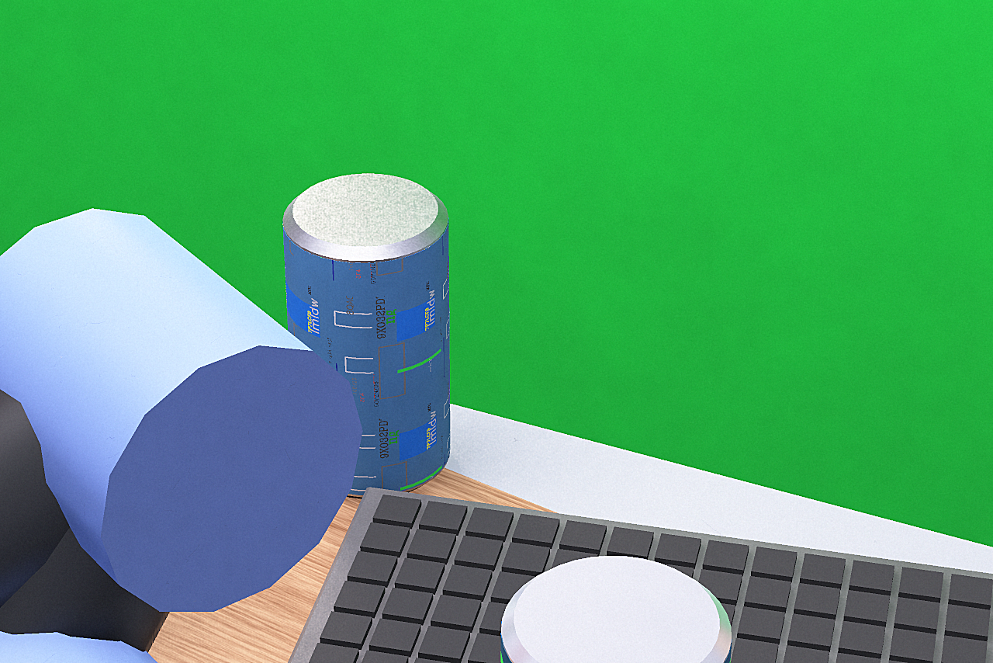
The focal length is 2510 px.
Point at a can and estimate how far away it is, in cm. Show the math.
Position in the image: (378, 315)
Edges: (363, 174), (378, 487)
Size in pixels = sqrt((378 - 363)**2 + (487 - 174)**2) = 313 px
Actual size ~ 12.9 cm
Distance = focal length * actual size / size in pixels = 2510 * 12.9 / 313 = 103.4 cm
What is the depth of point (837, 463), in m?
1.382
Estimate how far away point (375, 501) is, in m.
1.015
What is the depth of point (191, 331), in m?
0.617
